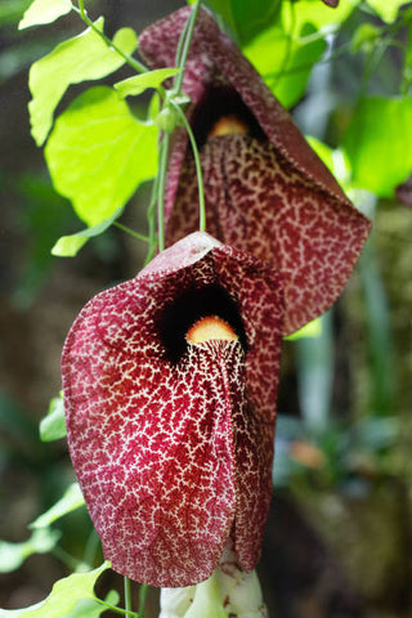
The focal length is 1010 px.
the flower tube at pixel (178, 411) grip opening ... 0.09m
the flower tube at pixel (178, 411) overall length ... 0.15m
real distance the dark flower opening at pixel (193, 314) to the twining stem at pixel (197, 170) ... 0.07m
camera-to-twining stem at pixel (197, 170) distance ... 0.46m
the dark flower opening at pixel (193, 314) width estimate ... 0.04m
distance camera to the flower tube at pixel (178, 411) ... 0.42m
